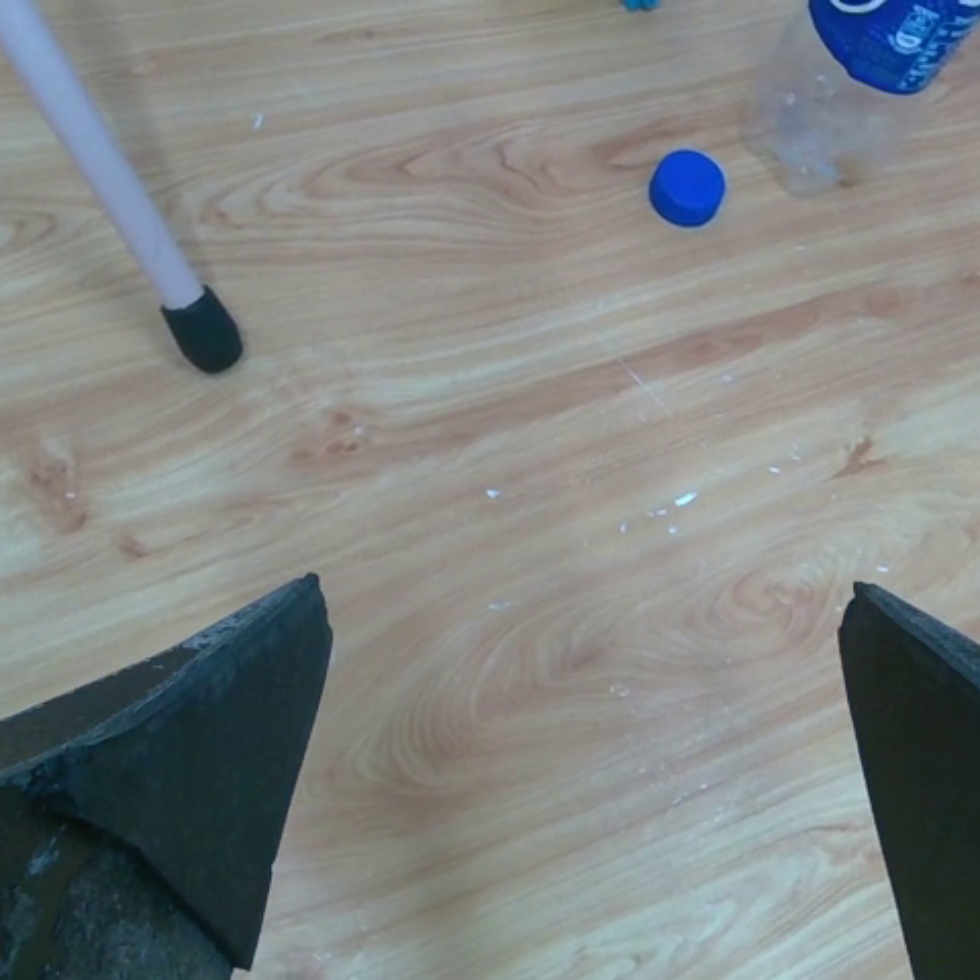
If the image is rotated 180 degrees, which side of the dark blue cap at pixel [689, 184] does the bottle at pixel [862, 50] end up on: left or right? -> left
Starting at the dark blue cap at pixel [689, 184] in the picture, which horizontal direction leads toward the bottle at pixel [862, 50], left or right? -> right
